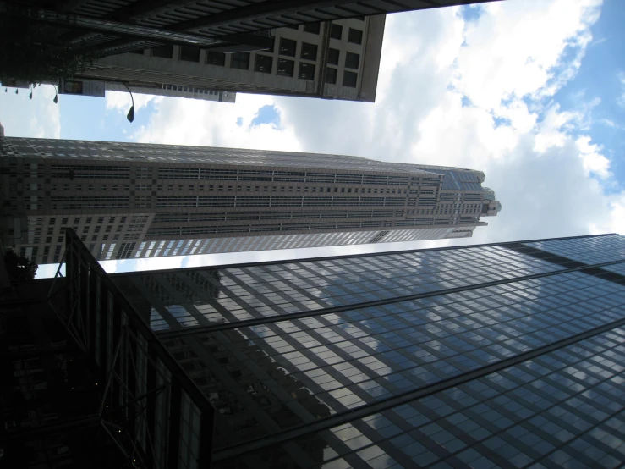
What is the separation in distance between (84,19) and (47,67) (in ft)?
17.5

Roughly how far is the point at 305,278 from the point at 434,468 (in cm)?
3681

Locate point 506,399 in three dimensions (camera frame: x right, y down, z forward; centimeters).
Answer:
(1656, 1407, 4497)

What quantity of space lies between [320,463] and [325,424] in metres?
4.32

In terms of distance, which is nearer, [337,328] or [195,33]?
[195,33]

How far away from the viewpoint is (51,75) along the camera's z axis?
134 feet

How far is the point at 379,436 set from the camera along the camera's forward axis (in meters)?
35.9

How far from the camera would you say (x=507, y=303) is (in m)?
72.9

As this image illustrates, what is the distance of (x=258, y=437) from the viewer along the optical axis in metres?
33.2

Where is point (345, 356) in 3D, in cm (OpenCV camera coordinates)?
(297, 1099, 4731)

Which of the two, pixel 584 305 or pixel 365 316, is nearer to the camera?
pixel 365 316

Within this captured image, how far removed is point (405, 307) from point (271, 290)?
16.7 m

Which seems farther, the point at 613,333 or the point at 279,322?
the point at 613,333

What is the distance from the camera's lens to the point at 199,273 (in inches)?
2373

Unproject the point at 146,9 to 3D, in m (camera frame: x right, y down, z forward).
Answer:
(-10.68, -14.46, 33.88)

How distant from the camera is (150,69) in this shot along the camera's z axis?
2416 inches

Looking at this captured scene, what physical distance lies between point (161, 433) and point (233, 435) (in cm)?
722

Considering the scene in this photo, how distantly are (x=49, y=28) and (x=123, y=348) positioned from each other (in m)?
22.8

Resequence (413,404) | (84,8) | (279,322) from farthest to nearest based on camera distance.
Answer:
1. (279,322)
2. (413,404)
3. (84,8)

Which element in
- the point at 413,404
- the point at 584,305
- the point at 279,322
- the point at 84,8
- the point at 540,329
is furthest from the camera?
the point at 584,305

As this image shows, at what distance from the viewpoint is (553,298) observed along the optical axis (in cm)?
7969

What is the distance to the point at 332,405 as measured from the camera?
126 ft

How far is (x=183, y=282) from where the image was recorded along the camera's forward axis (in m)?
57.2
